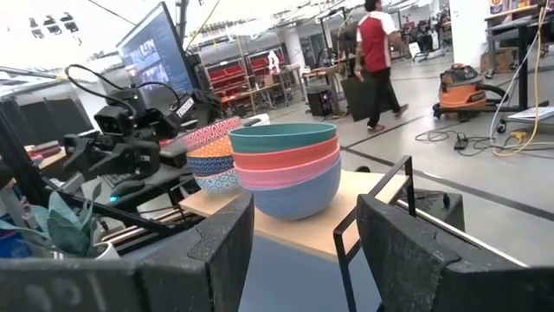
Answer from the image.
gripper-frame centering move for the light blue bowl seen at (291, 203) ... 0.3 cm right / 12.7 cm down
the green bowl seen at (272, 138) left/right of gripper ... left
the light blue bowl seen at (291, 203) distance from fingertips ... 26.0 cm
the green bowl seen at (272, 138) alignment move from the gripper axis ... 2.1 cm left / 3.9 cm down
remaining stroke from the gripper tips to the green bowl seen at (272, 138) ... 22.7 cm
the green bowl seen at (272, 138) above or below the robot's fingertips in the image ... above
